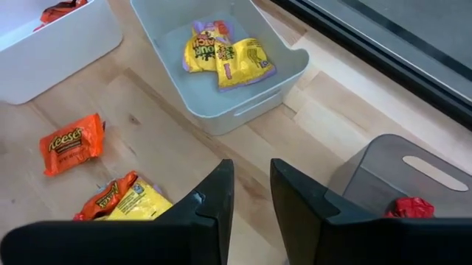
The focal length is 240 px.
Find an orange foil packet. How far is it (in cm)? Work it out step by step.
Position in the image: (71, 142)
Endpoints: (42, 158), (104, 131)
Size in pixels = √((104 − 42)² + (158 − 131)²) = 68 px
Actual size ≈ 8.0 cm
Distance = focal length × actual size ÷ size in pixels = 240 × 8.0 ÷ 68 = 28.2 cm
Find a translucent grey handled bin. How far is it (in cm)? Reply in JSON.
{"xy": [413, 184], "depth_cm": 25.6}
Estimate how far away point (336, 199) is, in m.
0.07
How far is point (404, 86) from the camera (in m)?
0.32
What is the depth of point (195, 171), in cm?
28.8
